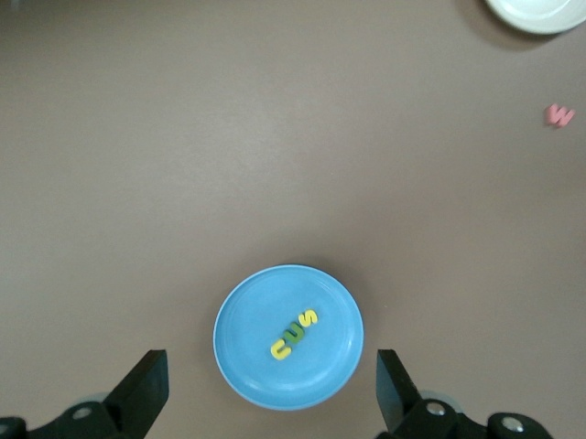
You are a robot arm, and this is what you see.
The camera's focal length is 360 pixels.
The along-axis distance from the fingertips to the blue plate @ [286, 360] works out to three hundred nine millimetres.
The TCP, moving up or down in the tool frame to center on the blue plate, needs to go one hundred fifty-four millimetres down.
